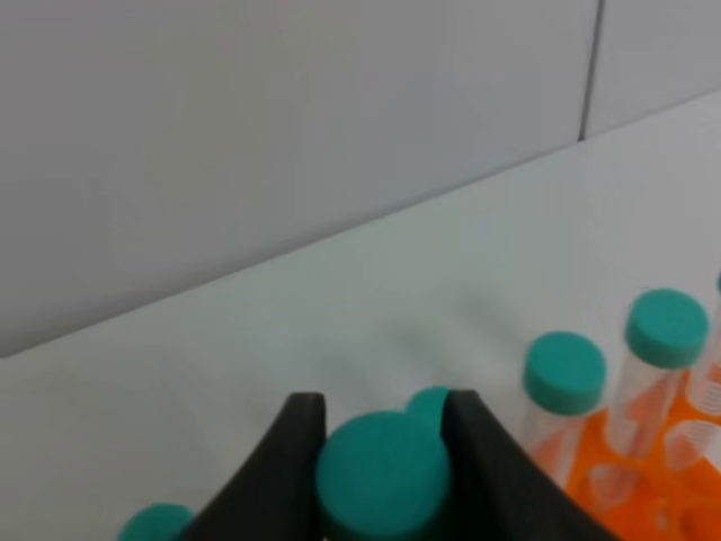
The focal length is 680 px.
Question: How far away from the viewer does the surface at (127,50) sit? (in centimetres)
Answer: It's roughly 32.9 cm from the lens.

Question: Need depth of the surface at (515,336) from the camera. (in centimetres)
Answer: It's roughly 36.0 cm from the lens.

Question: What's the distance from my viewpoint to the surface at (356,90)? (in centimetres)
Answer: The surface at (356,90) sits about 39.5 cm away.

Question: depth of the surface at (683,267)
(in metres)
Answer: That's 0.392 m.

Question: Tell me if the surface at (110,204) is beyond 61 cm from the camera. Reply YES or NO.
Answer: NO.

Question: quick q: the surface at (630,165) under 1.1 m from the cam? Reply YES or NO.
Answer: YES.

